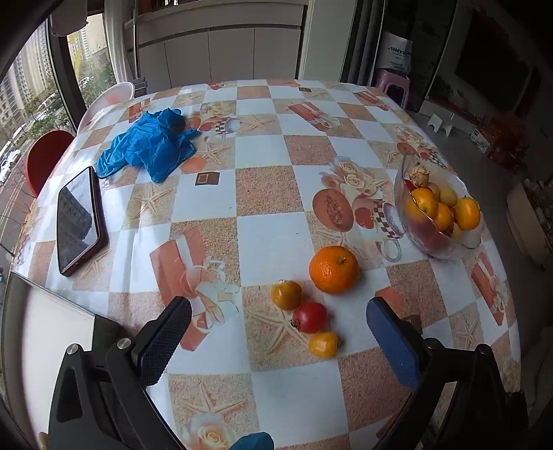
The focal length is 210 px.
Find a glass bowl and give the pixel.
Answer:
(436, 242)

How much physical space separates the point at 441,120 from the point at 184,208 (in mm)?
2464

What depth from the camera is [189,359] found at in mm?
128

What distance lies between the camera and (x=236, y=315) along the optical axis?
14.9 cm

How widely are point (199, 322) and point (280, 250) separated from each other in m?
0.088

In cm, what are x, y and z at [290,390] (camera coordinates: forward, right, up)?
(12.3, 0.8, -10.9)

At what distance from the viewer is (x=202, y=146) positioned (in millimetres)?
244

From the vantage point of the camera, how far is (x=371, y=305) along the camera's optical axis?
0.336ft

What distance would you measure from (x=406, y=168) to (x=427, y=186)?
38 millimetres

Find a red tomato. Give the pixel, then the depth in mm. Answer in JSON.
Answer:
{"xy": [309, 317], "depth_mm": 135}

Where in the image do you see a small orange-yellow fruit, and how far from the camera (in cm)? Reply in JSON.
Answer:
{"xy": [286, 294], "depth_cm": 14.2}

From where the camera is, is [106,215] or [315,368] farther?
[106,215]

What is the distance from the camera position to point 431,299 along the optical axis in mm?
163

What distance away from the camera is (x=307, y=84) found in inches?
15.03

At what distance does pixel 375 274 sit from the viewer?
0.174m

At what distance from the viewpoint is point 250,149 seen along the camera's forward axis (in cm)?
24.5

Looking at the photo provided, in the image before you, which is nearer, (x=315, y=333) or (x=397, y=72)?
(x=315, y=333)

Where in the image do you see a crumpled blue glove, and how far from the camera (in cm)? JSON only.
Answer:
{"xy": [152, 147], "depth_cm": 20.6}

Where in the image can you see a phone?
[78, 222]

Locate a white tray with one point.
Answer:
[45, 332]

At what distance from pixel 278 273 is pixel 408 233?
13.3 cm

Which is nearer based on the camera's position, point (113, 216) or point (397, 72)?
point (113, 216)

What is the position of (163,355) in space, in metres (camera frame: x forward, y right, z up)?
(0.071, -0.049, -0.051)
